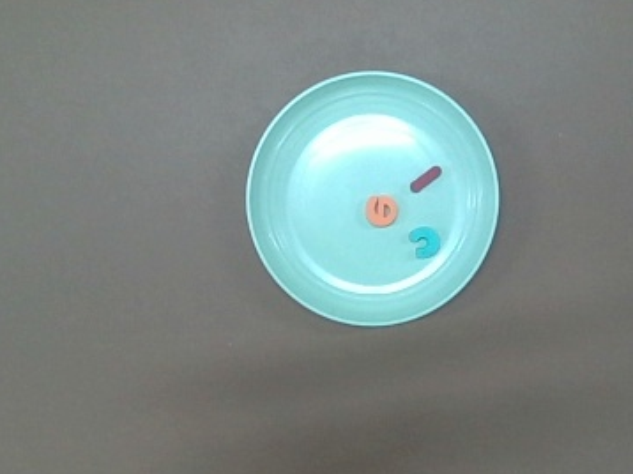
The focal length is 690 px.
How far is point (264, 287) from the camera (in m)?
0.572
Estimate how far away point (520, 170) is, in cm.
55.3
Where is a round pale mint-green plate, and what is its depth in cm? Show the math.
Pixel: (361, 135)
Endpoints: (372, 71), (372, 324)
Span in the image = 324 - 71 = 253 px
Real span ≈ 19.7 cm
Distance from the camera = focal length * real span / span in the image = 690 * 19.7 / 253 = 53.7 cm
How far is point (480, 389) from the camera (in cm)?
58.2
